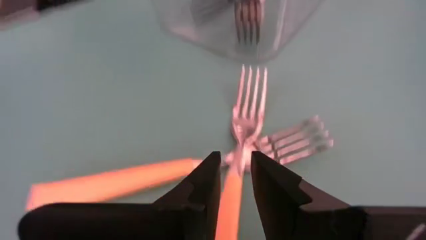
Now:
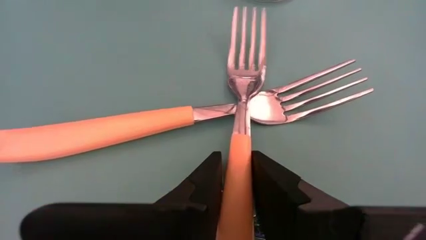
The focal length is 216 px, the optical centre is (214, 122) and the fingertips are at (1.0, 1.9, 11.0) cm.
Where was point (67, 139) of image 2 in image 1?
[89, 190]
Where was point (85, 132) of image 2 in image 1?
[104, 184]
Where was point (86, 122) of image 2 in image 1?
[105, 175]
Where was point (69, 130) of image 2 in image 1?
[91, 183]
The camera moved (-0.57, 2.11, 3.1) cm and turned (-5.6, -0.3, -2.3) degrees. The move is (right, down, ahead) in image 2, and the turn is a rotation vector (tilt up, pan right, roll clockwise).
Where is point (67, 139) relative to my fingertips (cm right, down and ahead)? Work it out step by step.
In image 1: (89, 190)
Lens distortion: small
Without the rotation = (89, 190) rotated by (5.6, 0.3, 2.3) degrees = (91, 162)
Disparity in x = 91 - 67 = 24 px
Pixels from centre = 91 - 214 = -123 px
Depth = (focal length * move right - pixels from centre * move ahead) / disparity = (216 * (-0.57) - (-123) * 3.1) / 24 = (-123.12 - (-381.3)) / 24 = 258.18 / 24 = 10.8 cm
Right of the camera ≈ -7.5 cm
Down from the camera ≈ 0.9 cm
From the fingertips = (right, down, depth) - fingertips = (-7.5, 0.9, 10.8) - (1.0, 1.9, 11.0) = (-8.5, -1.0, -0.2) cm
Between the fingers? no
